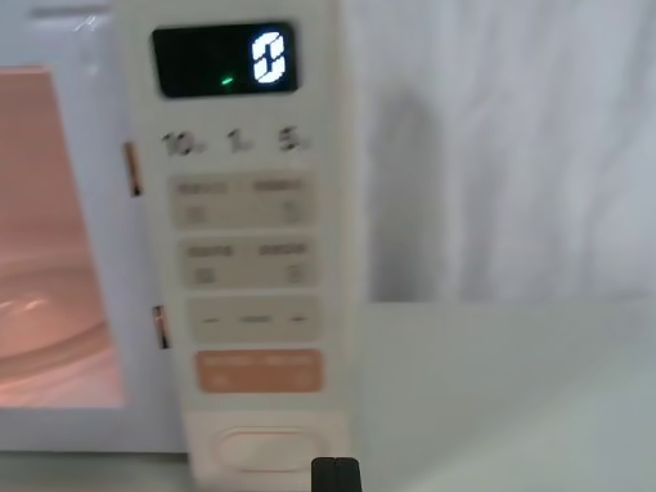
How long is the display at (223, 59) at its longest point in mm? No need to be exact. Number only.
51

Looking at this picture, how long is the orange button at (259, 371) in mm? No need to be exact. Number only.
58

Which would the camera see as farther away: the orange button at (259, 371) or the display at (223, 59)?
orange button

Between the display at (223, 59) and the orange button at (259, 371), how far is it in mm? No need to be exact. Number only.
131

